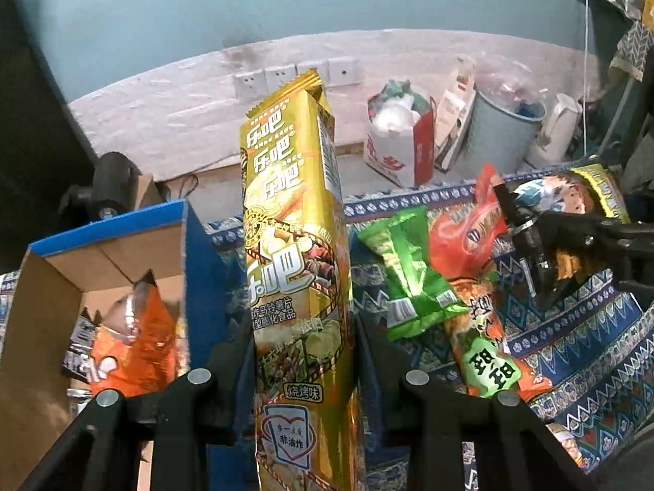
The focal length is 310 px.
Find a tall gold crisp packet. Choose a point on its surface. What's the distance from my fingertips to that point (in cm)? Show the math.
Where the fingertips would meet: at (304, 318), depth ≈ 13.1 cm
Tall gold crisp packet: at (306, 405), depth ≈ 8.7 cm
Ahead = object depth - fingertip depth = 8.7 - 13.1 = -4.4 cm
Right of the fingertips ≈ 0.1 cm
Down from the fingertips ≈ 1.7 cm
Total distance = √(ahead² + right² + down²) = √((-4.4)² + 0.1² + 1.7²) = 4.7 cm
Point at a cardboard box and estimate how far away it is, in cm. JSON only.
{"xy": [88, 266], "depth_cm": 30.2}
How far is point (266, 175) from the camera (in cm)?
11.7
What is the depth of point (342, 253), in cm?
11.0
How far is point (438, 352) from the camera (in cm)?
27.2
